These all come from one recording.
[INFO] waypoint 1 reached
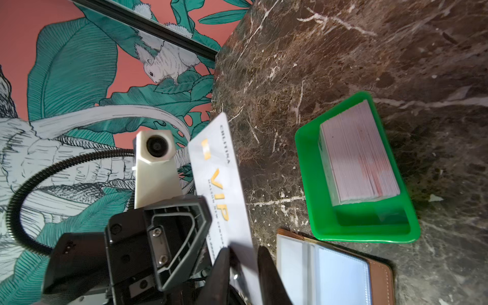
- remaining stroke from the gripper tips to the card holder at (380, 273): 0.039 metres
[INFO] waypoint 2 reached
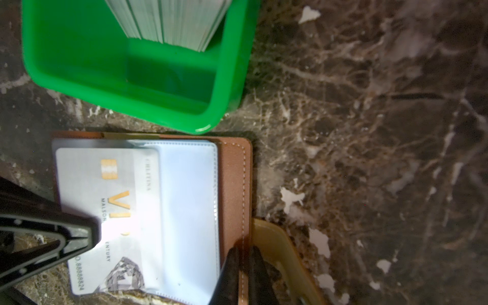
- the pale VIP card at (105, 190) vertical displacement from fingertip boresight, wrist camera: 0.024 metres up
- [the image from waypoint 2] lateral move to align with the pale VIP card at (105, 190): 0.083 metres left
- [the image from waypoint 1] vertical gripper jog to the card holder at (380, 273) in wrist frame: 0.082 metres down
